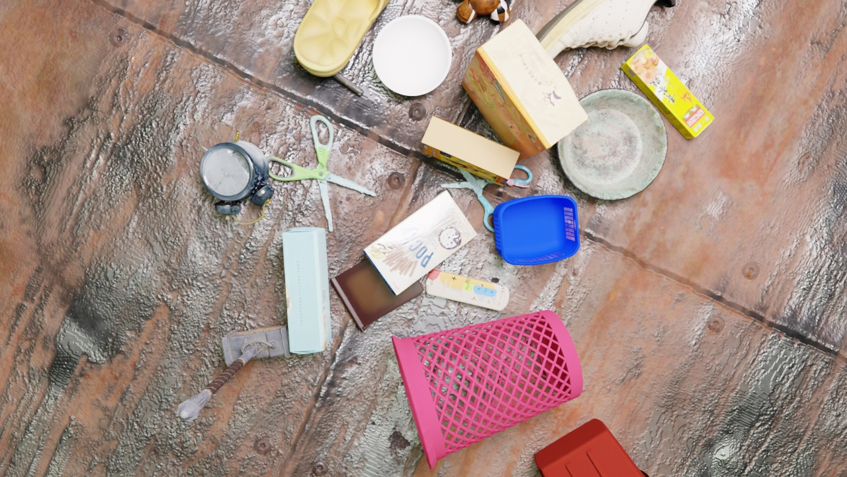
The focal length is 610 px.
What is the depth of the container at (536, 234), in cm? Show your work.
Edges: (493, 231), (579, 231)
Physical span across the view: about 12.2 cm
Apparent span = 579 - 493 = 86 px
Distance = focal length * physical span / apparent span = 610 * 12.2 / 86 = 86.5 cm
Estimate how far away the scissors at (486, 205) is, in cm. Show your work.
Edges: (532, 172), (483, 225)
Physical span across the view: about 10.6 cm
Apparent span = sqrt((532 - 483)^2 + (225 - 172)^2) = 72 px
Distance = focal length * physical span / apparent span = 610 * 10.6 / 72 = 89.8 cm
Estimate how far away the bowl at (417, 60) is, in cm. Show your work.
Edges: (412, 14), (412, 96)
Physical span across the view: about 11.6 cm
Apparent span = 96 - 14 = 82 px
Distance = focal length * physical span / apparent span = 610 * 11.6 / 82 = 86.3 cm
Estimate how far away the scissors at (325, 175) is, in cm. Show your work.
Edges: (311, 116), (375, 196)
Physical span across the view: about 15.0 cm
Apparent span = sqrt((375 - 311)^2 + (196 - 116)^2) = 102 px
Distance = focal length * physical span / apparent span = 610 * 15.0 / 102 = 89.7 cm
